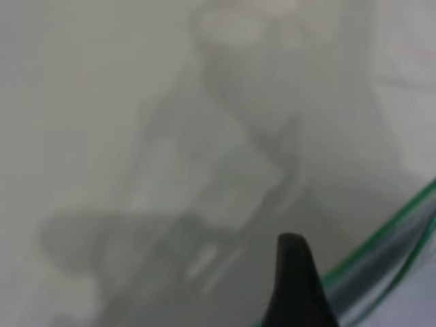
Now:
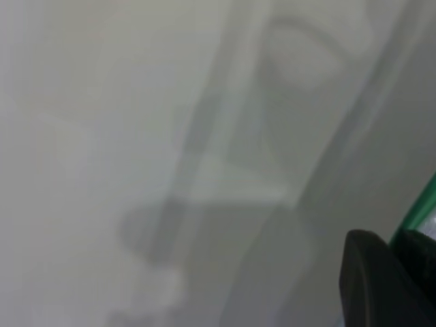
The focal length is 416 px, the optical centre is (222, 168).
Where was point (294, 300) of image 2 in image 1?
out of view
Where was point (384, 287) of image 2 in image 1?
on the gripper
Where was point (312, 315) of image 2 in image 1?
out of view
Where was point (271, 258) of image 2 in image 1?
out of view
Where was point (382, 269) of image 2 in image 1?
on the gripper
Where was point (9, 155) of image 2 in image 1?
out of view
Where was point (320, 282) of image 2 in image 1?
out of view
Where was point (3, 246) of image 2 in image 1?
out of view
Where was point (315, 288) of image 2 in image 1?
out of view
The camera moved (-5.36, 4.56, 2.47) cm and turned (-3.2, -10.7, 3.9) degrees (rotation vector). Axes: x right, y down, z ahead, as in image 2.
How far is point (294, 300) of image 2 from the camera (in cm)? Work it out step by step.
Match in image 1: out of view, so can't triangulate
Estimated depth ≈ 22.4 cm
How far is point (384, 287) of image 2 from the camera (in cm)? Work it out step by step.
Match in image 1: it moves with the camera, so can't triangulate
Estimated depth ≈ 9.5 cm
